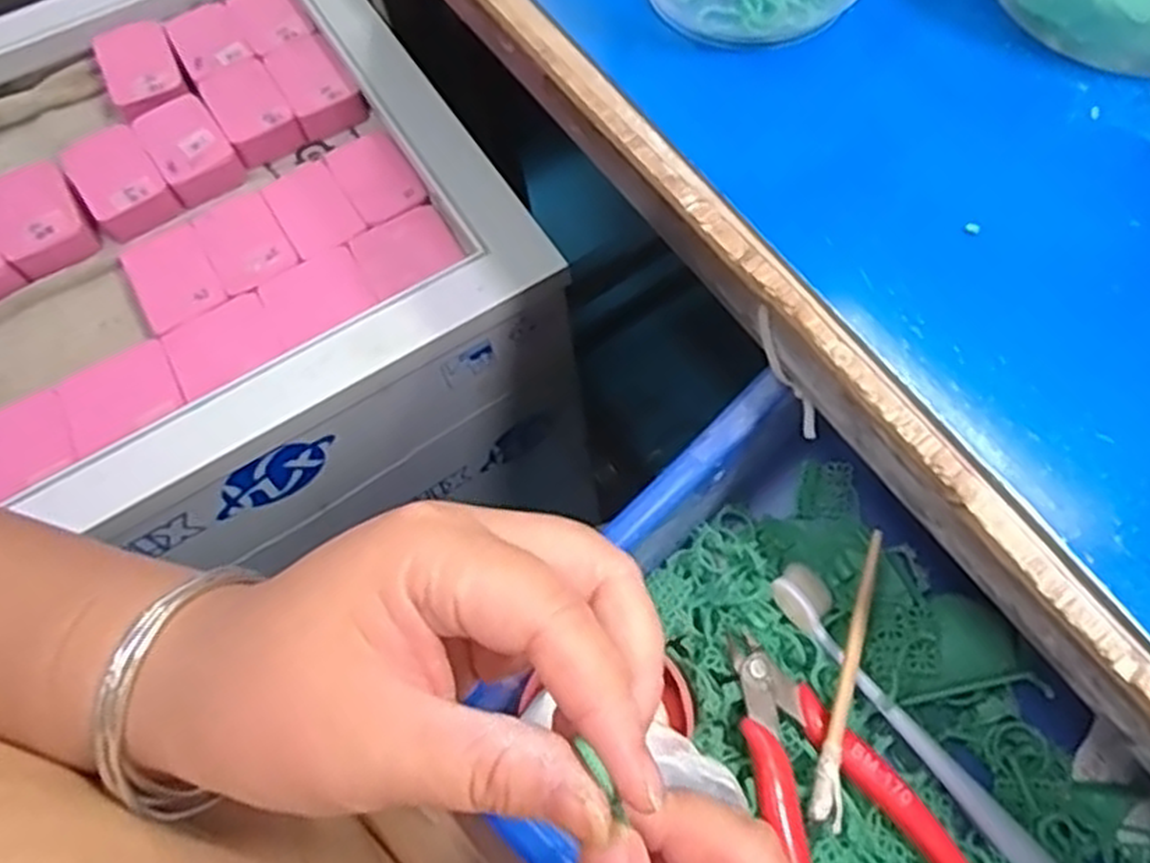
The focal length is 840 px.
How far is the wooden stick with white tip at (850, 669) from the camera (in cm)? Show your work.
Opposite edges: (871, 535), (827, 827)
Real span ≈ 11.1 cm
Span in pixels = √((871 - 827)² + (827 - 535)²) = 295 px
Distance from the camera = focal length · real span / span in pixels = 840 · 11.1 / 295 = 31.6 cm
